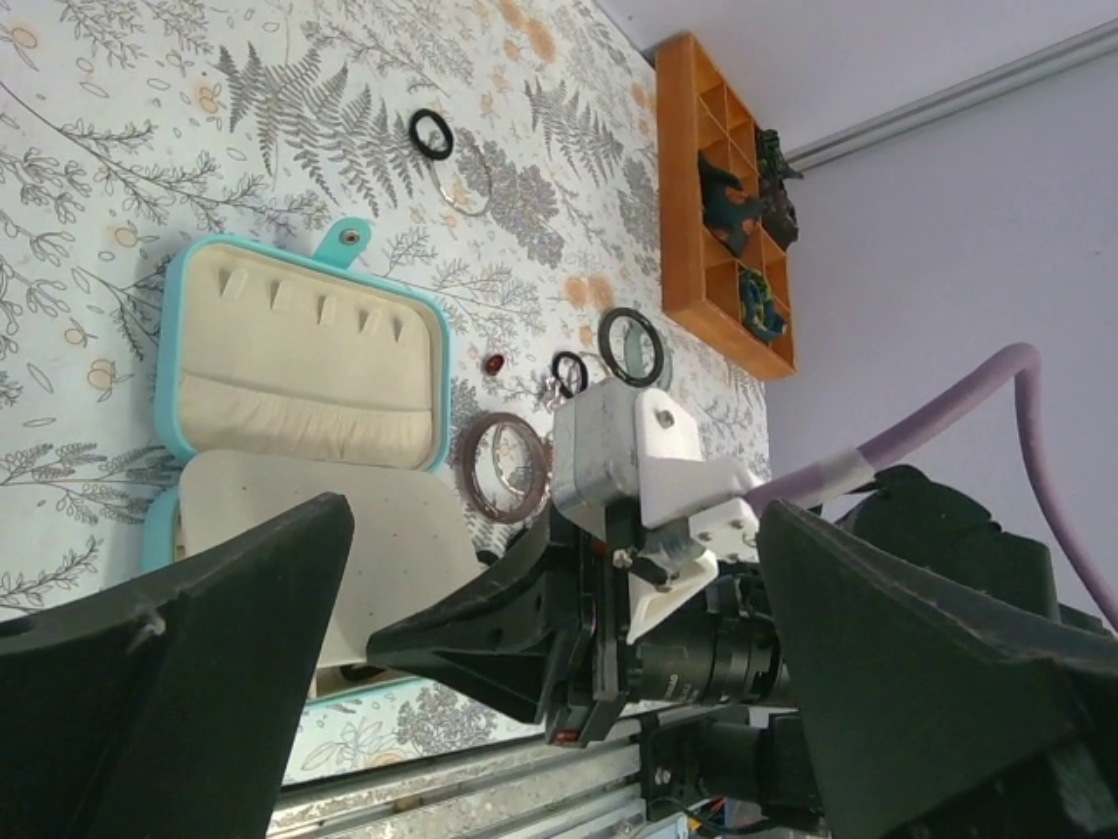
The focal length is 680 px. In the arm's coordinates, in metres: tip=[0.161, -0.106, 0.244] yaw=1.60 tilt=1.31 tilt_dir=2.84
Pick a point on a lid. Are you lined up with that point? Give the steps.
Lid: pixel (297, 357)
Spot straight below the gripper: (134, 566)
Offset right in the picture ≈ 0.050 m
Offset up in the picture ≈ 0.107 m
Picture right, in the arm's axes = (cos(yaw), sin(yaw)) = (cos(1.60), sin(1.60)) = (-0.029, 1.000)
Picture up, in the arm's axes = (-sin(yaw), cos(yaw)) = (-1.000, -0.029)
Move = offset right · picture right + offset up · picture up = 0.050 · (-0.029, 1.000) + 0.107 · (-1.000, -0.029) = (-0.108, 0.047) m
Goal = tip + move = (0.161, -0.106) + (-0.108, 0.047) = (0.053, -0.059) m
Distance to move = √((-0.108)² + 0.047²) = 0.118 m
Lined up (within 0.02 m)? 0.118 ≥ 0.02, so no
